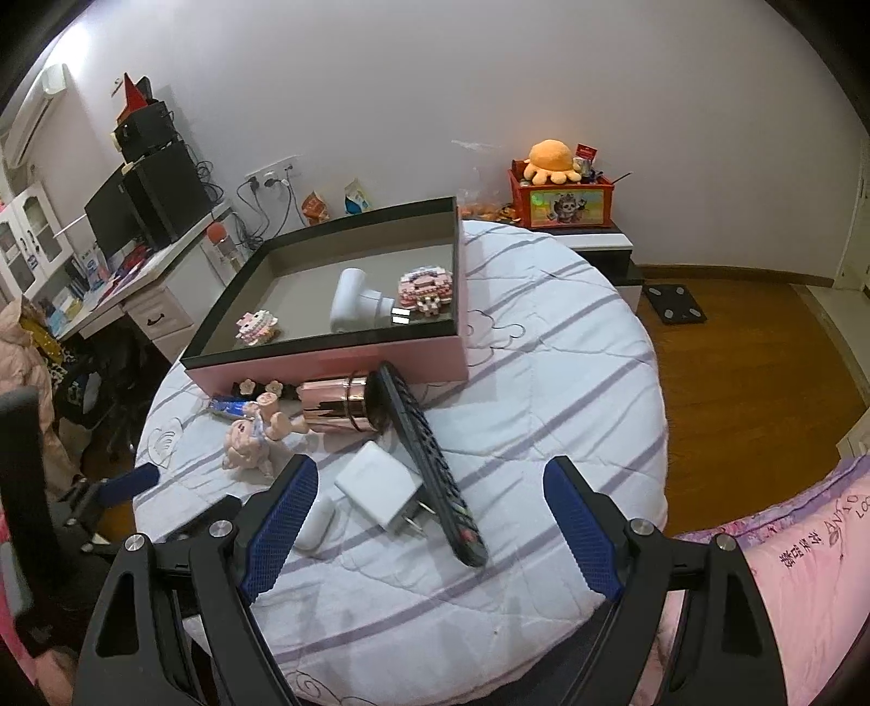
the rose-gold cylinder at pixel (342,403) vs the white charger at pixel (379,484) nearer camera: The white charger.
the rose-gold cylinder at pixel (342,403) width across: 1.5 inches.
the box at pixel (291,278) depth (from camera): 16.8 inches.
